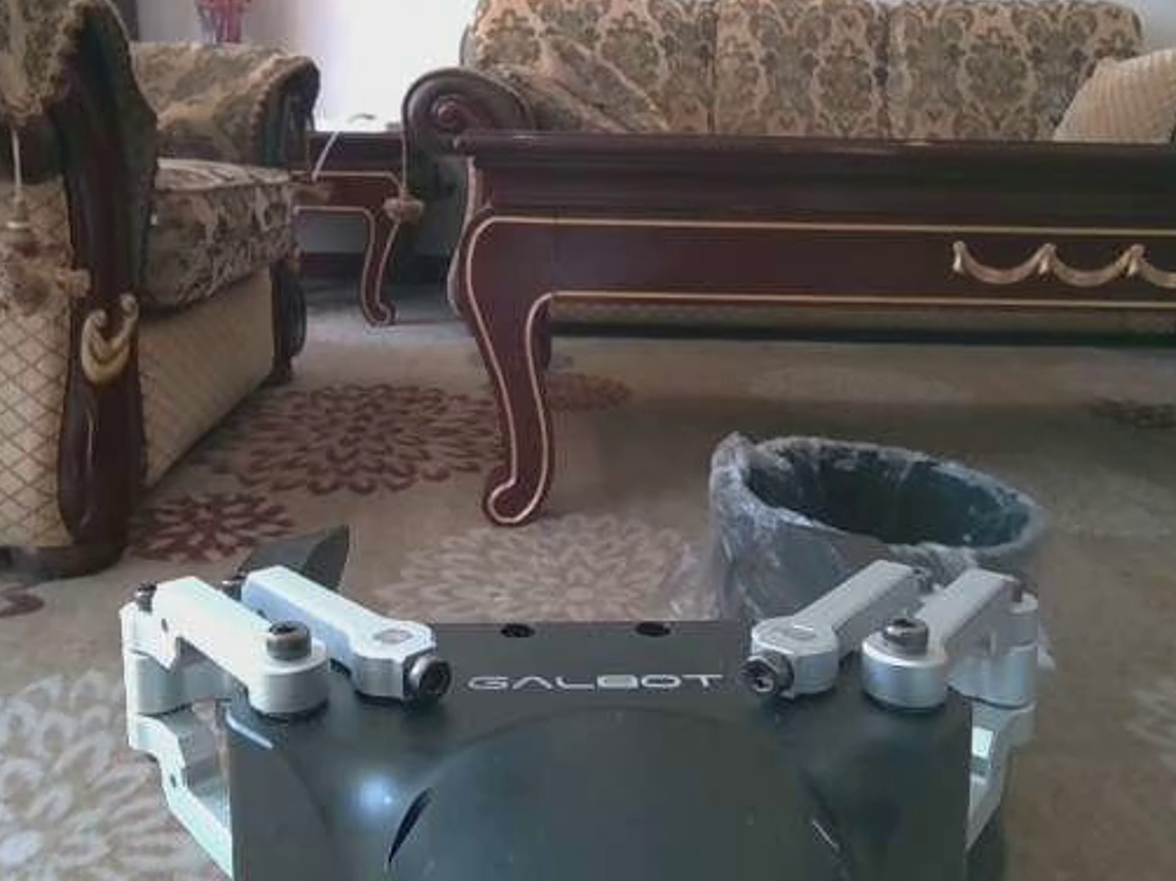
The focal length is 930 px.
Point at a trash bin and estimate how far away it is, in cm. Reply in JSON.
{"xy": [926, 507], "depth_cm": 72.8}
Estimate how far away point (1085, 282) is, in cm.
114.3
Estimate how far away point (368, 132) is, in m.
2.297
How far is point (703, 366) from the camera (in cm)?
207.7
